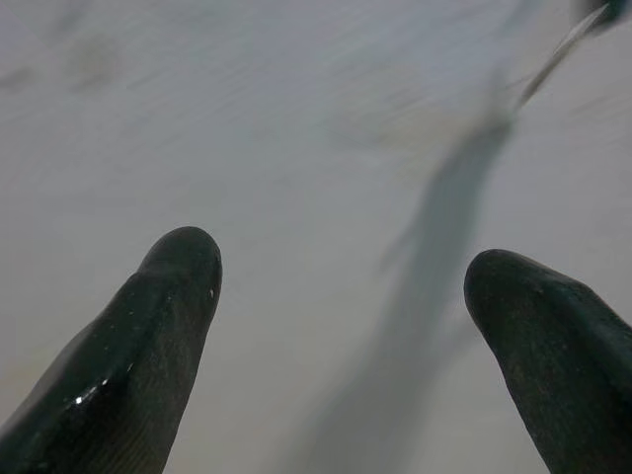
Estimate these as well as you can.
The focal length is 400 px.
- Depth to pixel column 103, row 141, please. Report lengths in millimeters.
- About 218 millimeters
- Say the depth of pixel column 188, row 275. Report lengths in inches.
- About 3.1 inches
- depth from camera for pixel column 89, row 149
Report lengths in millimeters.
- About 219 millimeters
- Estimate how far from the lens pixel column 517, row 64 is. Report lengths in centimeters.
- About 21.9 centimeters
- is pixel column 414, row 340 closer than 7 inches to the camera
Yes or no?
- No
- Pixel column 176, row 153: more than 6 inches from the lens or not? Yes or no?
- Yes
